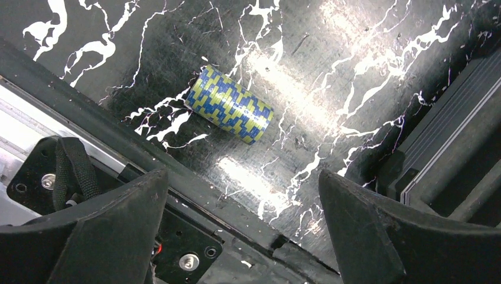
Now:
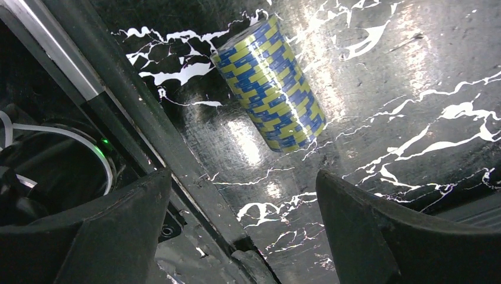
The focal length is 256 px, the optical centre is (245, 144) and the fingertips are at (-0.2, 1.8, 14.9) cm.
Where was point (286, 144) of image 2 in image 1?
[254, 134]
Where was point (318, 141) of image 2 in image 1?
[285, 129]
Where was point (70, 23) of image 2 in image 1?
[94, 129]
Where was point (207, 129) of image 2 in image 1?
[205, 156]
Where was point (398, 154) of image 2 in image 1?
[346, 113]
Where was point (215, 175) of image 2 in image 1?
[226, 188]
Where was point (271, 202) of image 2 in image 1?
[278, 192]
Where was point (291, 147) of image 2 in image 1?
[259, 134]
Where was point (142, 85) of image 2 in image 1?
[151, 147]
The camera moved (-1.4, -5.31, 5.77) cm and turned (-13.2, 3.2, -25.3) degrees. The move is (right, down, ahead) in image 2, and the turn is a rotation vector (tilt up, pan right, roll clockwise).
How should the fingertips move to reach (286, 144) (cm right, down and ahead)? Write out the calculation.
In image 1: (254, 134)
Lens distortion: small
With the camera's turn undone = (254, 134) rotated by (13.2, -3.2, 25.3) degrees = (257, 77)
Parallax in y = 77 - 144 = -67 px
Pixels from centre = 77 - 144 = -67 px
Depth = (focal length · move down - pixels from centre · move ahead) / parallax = (256 · (-5.31) - (-67) · 5.77) / (-67) = (-1359.36 - (-386.59)) / (-67) = -972.77 / (-67) = 14.5 cm
Right of the camera = (x - centre x) · depth / focal length = (286 - 245) · 14.5 / 256 = 2.3 cm
Down from the camera = (y - centre y) · depth / focal length = (144 - 144) · 14.5 / 256 = 0.0 cm
Offset = (right, down, depth) - fingertips = (2.3, 0.0, 14.5) - (-0.2, 1.8, 14.9) = (2.5, -1.8, -0.4) cm
Between the fingers? maybe
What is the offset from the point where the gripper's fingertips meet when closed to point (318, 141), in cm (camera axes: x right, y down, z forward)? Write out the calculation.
In image 1: (285, 129)
Lens distortion: small
With the camera's turn undone = (285, 129) rotated by (13.2, -3.2, 25.3) degrees = (288, 87)
Parallax in y = 87 - 141 = -54 px
Pixels from centre = 87 - 144 = -57 px
Depth = (focal length · move down - pixels from centre · move ahead) / parallax = (256 · (-5.31) - (-57) · 5.77) / (-54) = (-1359.36 - (-328.89)) / (-54) = -1030.47 / (-54) = 19.1 cm
Right of the camera = (x - centre x) · depth / focal length = (318 - 245) · 19.1 / 256 = 5.4 cm
Down from the camera = (y - centre y) · depth / focal length = (141 - 144) · 19.1 / 256 = -0.2 cm
Offset = (right, down, depth) - fingertips = (5.4, -0.2, 19.1) - (-0.2, 1.8, 14.9) = (5.6, -2.0, 4.2) cm
Between the fingers? no
